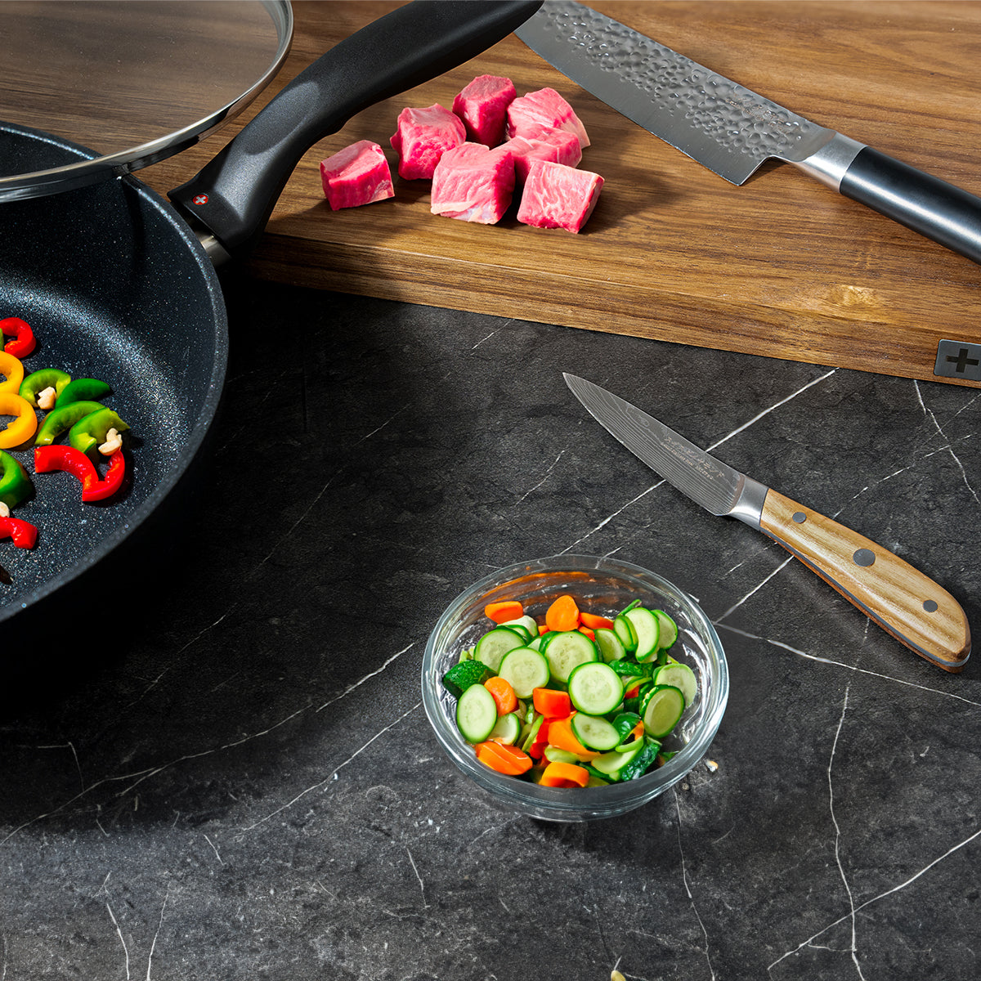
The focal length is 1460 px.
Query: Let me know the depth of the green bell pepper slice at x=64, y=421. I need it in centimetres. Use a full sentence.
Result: Relative to the camera, the green bell pepper slice at x=64, y=421 sits at a depth of 63.5 cm.
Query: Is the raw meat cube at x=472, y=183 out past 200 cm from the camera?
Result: No.
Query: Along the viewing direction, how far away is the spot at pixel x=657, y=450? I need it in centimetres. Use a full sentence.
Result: The spot at pixel x=657, y=450 lies at roughly 63.6 cm from the camera.
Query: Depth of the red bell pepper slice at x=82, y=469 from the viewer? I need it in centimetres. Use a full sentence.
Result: The photo places the red bell pepper slice at x=82, y=469 at a depth of 61.6 cm.
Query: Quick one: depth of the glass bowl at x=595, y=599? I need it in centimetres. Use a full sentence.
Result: In camera coordinates, the glass bowl at x=595, y=599 has a depth of 58.2 cm.
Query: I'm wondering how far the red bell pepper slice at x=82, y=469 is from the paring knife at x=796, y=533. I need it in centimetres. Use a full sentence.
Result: From the paring knife at x=796, y=533 to the red bell pepper slice at x=82, y=469 it is 29.9 cm.
